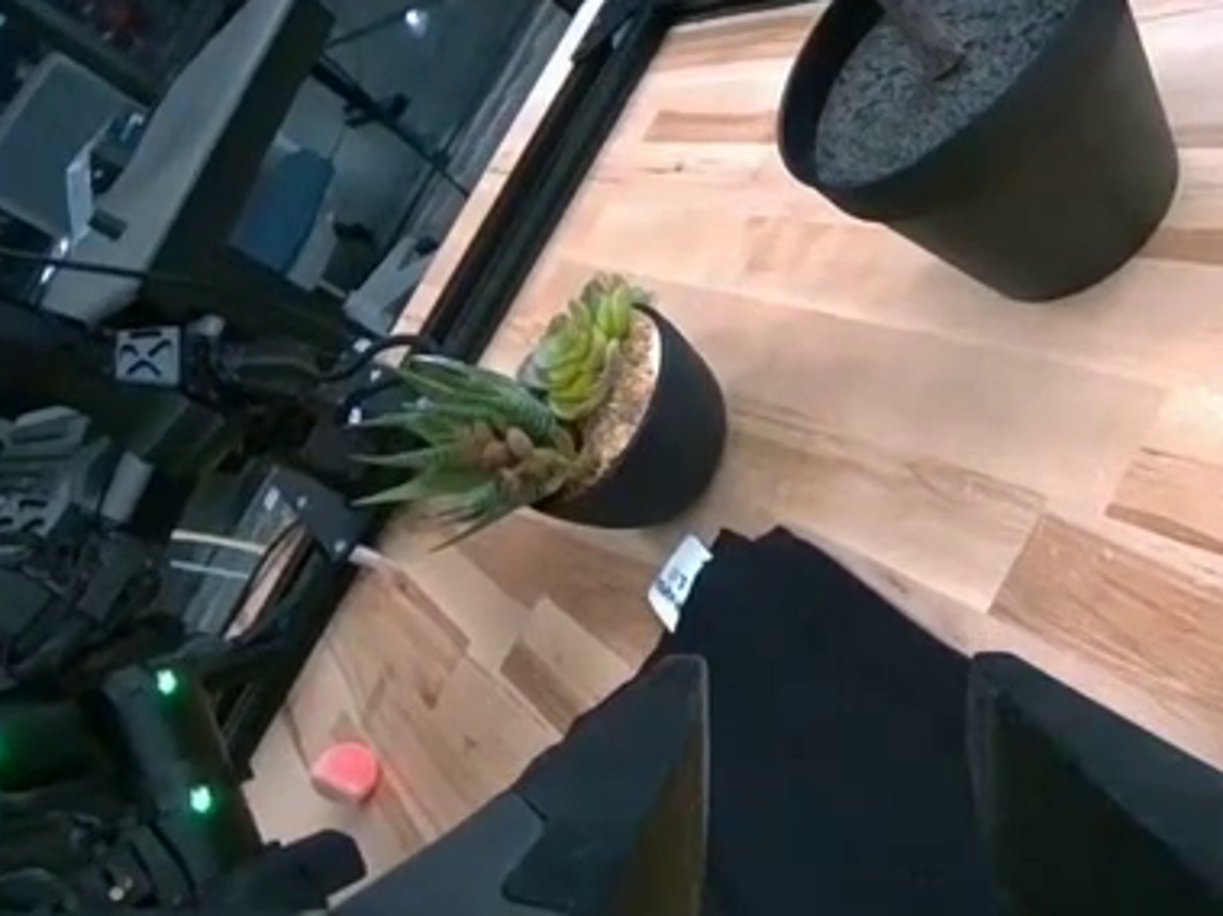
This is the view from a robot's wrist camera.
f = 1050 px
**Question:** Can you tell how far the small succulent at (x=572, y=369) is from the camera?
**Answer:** 44.7 cm.

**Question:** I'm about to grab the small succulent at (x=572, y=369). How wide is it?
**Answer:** 5.9 cm.

